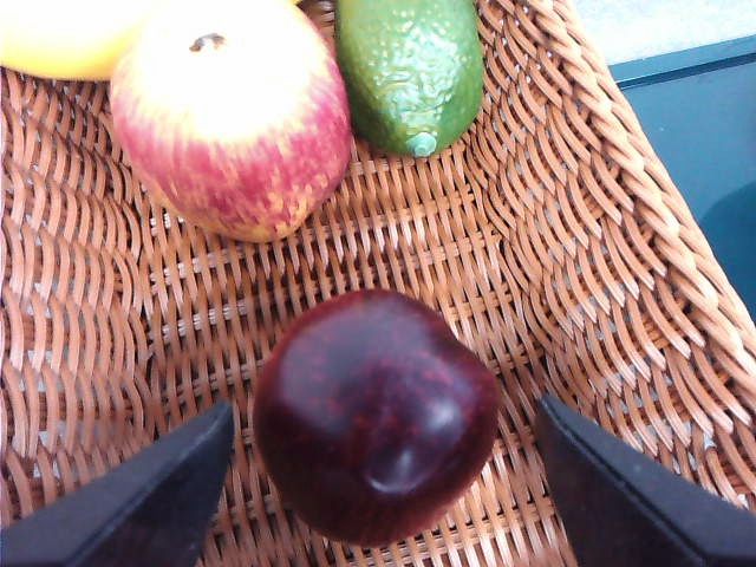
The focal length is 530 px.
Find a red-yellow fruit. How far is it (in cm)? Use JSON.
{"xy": [230, 118], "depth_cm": 14.2}
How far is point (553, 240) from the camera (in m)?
0.178
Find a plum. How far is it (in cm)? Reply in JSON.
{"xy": [376, 416], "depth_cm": 11.5}
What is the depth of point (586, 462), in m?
0.096
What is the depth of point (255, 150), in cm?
14.5
